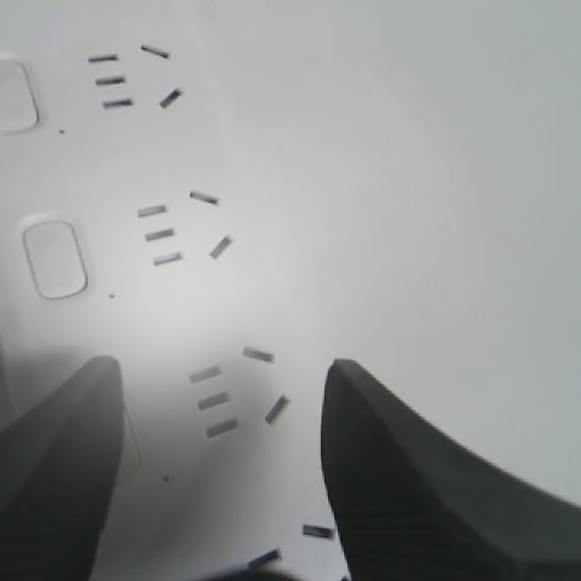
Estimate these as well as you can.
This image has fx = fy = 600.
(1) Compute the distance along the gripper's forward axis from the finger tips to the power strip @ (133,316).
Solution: approx. 2.6 centimetres
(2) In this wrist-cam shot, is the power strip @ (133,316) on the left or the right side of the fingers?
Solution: left
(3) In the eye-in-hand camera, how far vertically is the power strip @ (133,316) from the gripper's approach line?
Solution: 1.4 centimetres up
